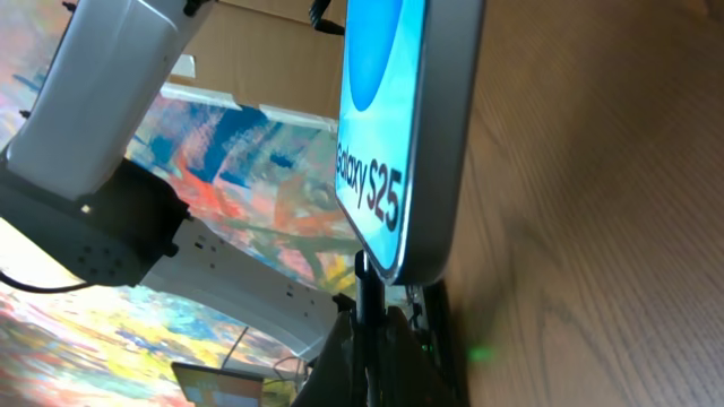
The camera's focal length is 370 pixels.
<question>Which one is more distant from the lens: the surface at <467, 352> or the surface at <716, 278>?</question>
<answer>the surface at <467, 352></answer>
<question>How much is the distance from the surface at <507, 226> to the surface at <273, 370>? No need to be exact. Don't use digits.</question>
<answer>one hundred seventy-nine centimetres</answer>
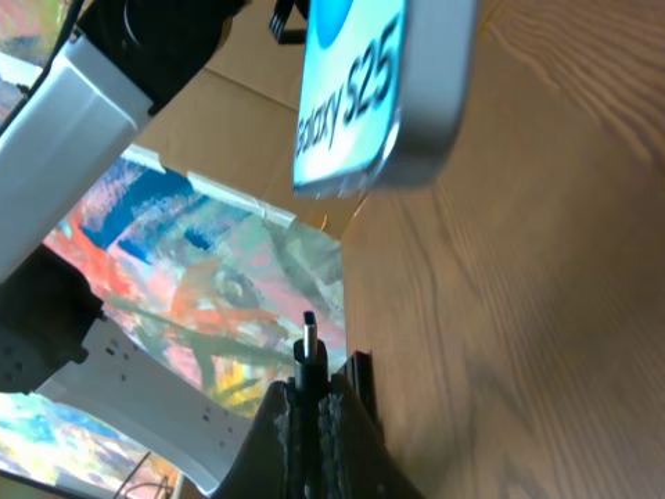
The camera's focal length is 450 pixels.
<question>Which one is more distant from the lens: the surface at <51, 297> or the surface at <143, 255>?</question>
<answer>the surface at <143, 255></answer>
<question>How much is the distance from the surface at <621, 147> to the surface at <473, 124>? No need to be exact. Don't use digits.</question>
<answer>twenty-five centimetres</answer>
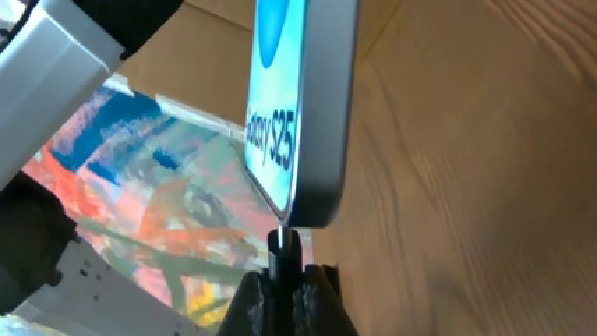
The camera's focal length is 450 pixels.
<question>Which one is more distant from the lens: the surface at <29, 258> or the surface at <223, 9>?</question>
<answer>the surface at <223, 9></answer>
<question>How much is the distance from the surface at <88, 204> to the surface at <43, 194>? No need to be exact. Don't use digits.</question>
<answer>seventy-seven centimetres</answer>
